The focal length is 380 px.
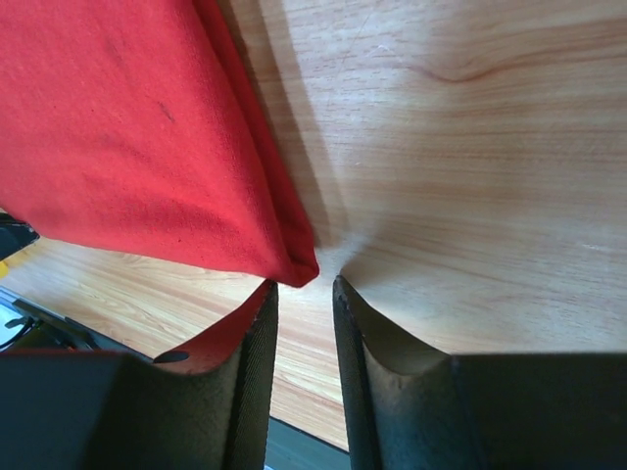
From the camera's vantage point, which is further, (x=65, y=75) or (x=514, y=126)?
(x=65, y=75)

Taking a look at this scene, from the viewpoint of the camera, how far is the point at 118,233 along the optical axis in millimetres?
196

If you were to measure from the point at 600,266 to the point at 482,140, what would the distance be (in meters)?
0.04

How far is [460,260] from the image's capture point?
113mm

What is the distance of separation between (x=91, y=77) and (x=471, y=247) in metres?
0.14

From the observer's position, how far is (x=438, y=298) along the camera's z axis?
4.99 inches

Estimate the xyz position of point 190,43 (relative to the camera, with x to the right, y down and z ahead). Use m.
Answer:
(-0.032, -0.051, 0.102)

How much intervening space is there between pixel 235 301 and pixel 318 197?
10.0cm

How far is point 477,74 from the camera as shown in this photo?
8.0 centimetres

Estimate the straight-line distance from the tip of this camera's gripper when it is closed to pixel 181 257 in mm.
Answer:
63

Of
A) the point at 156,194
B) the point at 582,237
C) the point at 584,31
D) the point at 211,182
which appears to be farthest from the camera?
the point at 156,194

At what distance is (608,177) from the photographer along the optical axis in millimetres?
80

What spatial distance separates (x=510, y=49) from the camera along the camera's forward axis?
74 mm

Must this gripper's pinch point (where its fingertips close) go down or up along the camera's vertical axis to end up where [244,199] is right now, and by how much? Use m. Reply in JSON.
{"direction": "up", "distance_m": 0.032}

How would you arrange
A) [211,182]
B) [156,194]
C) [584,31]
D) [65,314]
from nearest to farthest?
[584,31], [211,182], [156,194], [65,314]

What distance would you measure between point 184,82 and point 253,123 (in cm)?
2.4

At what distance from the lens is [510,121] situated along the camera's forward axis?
83mm

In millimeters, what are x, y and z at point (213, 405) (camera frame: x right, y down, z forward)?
(-13, 24, 52)

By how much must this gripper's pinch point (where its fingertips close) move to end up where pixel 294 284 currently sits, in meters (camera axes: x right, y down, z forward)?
(-0.005, -0.001, -0.007)

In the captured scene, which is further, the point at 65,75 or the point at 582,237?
the point at 65,75

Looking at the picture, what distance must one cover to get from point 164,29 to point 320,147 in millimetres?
54

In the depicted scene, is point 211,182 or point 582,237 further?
point 211,182

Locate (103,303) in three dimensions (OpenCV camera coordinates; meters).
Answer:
(-0.185, 0.063, 0.338)

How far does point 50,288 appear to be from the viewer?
407mm

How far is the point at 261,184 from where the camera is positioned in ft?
0.41

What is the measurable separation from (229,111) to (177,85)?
0.02m

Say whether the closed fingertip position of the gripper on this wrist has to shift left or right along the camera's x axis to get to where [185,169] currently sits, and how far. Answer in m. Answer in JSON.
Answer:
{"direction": "left", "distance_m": 0.045}
